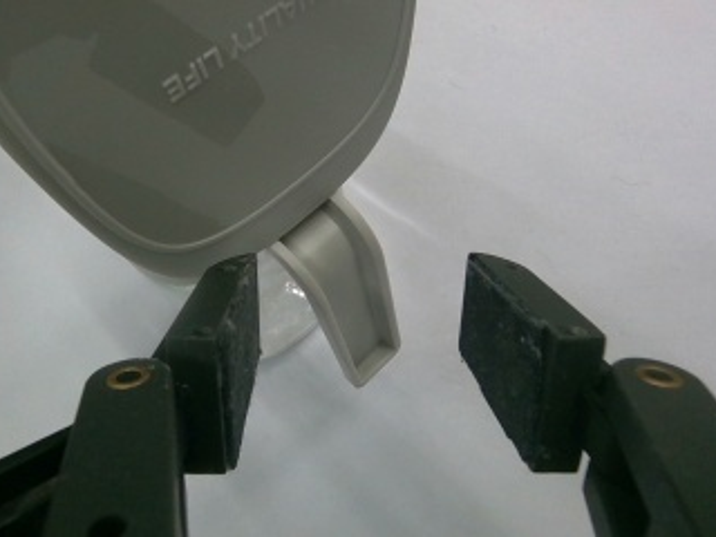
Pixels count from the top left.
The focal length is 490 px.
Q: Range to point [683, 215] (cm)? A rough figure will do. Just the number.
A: 21
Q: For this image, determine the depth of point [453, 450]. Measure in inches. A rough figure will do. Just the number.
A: 7
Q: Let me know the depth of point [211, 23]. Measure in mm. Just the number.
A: 71
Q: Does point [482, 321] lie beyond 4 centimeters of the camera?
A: Yes.
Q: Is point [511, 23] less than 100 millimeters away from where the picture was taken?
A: No.
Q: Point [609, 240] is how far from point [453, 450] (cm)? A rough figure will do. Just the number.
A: 11
